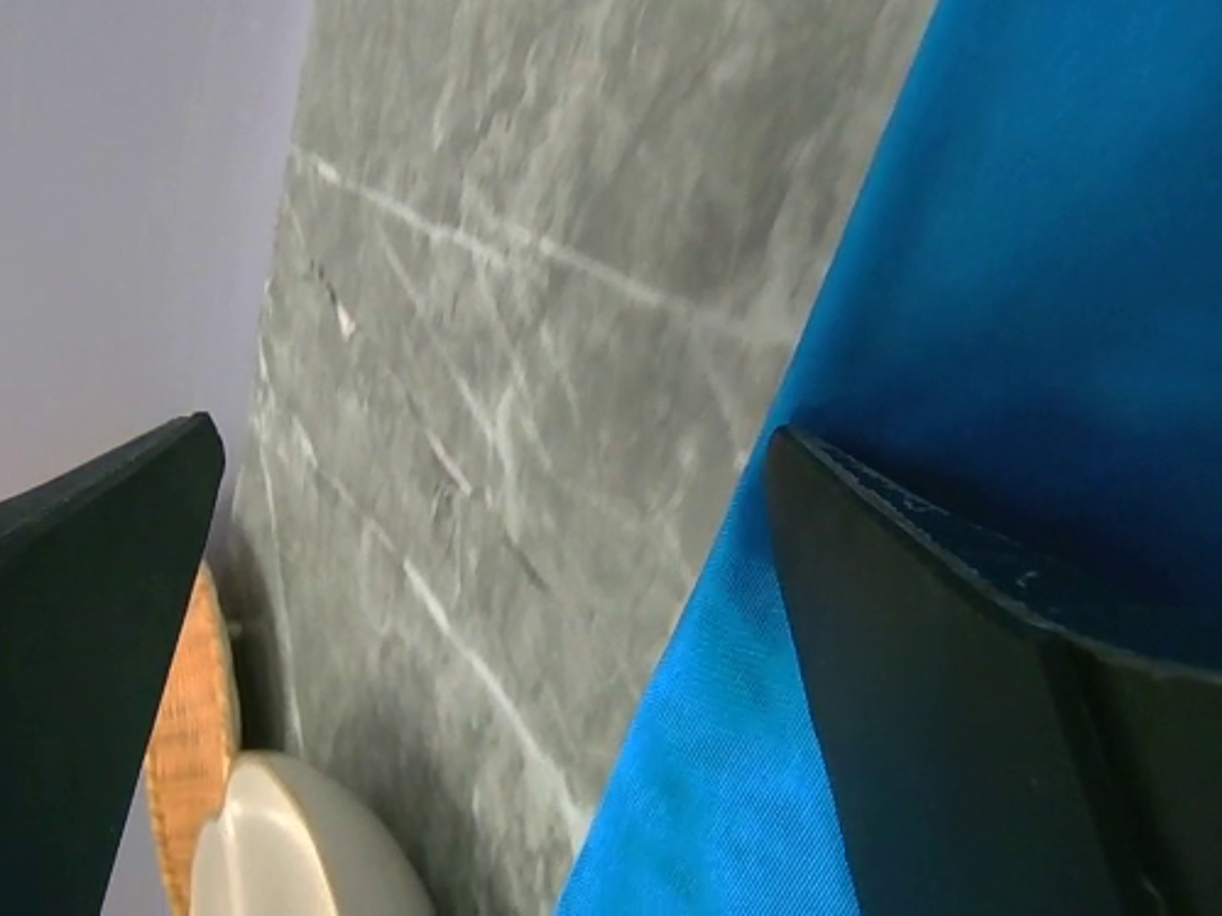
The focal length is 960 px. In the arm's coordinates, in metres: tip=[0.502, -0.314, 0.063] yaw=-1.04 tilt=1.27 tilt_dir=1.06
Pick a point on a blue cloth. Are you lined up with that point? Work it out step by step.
Blue cloth: pixel (1061, 334)
Where the gripper would land if it went straight down: (702, 447)
Gap right in the picture ~ 0.068 m
Gap up in the picture ~ 0.015 m
Picture right, in the arm's axes = (cos(yaw), sin(yaw)) = (cos(-1.04), sin(-1.04)) = (0.506, -0.862)
Picture up, in the arm's axes = (-sin(yaw), cos(yaw)) = (0.862, 0.506)
Move = gap right * picture right + gap up * picture up = 0.068 * (0.506, -0.862) + 0.015 * (0.862, 0.506) = (0.047, -0.051) m
New position = tip + move = (0.502, -0.314) + (0.047, -0.051) = (0.549, -0.365) m
Distance to move = sqrt(0.047**2 + (-0.051)**2) = 0.069 m
Lined up (within 0.02 m)? 0.069 >= 0.02, so no
